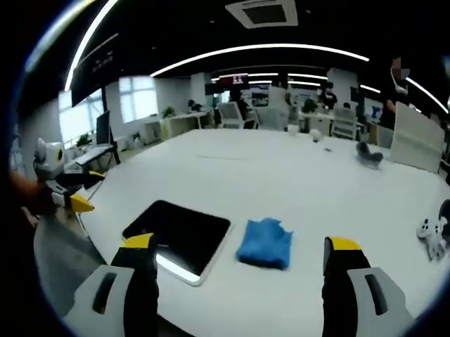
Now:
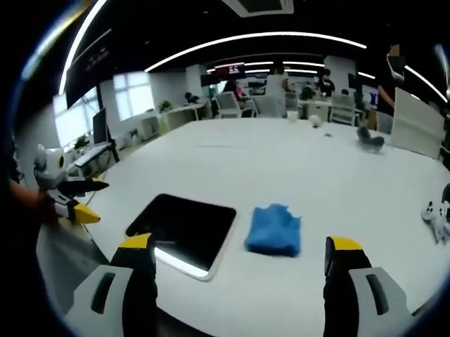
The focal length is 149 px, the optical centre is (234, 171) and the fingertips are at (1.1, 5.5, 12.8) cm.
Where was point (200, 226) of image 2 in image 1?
[194, 234]
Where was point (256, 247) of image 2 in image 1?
[247, 258]
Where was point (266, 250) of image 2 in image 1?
[257, 262]
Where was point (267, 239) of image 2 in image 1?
[258, 252]
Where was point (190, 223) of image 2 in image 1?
[185, 230]
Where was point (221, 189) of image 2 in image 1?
[217, 199]
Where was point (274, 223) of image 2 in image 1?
[266, 237]
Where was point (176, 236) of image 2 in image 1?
[171, 242]
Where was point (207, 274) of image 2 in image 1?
[198, 280]
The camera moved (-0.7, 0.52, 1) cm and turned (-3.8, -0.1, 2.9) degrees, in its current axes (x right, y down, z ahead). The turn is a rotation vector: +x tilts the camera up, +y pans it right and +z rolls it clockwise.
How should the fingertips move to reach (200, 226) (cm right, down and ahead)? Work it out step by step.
Match in image 1: (194, 234)
Lens distortion: small
Corrected for the turn = (194, 234) rotated by (3.8, 0.1, -2.9) degrees = (198, 224)
Shift in x = 198 − 200 = -2 px, too small to triangulate
Depth ≈ 27.2 cm
Right of the camera ≈ -6.7 cm
Down from the camera ≈ 10.8 cm
Offset = (right, down, depth) − fingertips = (-6.7, 10.8, 27.2) − (1.1, 5.5, 12.8) = (-7.8, 5.3, 14.4) cm
Between the fingers? no
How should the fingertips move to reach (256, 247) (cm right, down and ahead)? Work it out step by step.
Match in image 1: (247, 258)
Lens distortion: too large to triangulate
Depth ≈ 21.3 cm
Right of the camera ≈ 3.5 cm
Down from the camera ≈ 12.1 cm
Offset = (right, down, depth) − fingertips = (3.5, 12.1, 21.3) − (1.1, 5.5, 12.8) = (2.4, 6.6, 8.5) cm
Between the fingers? no
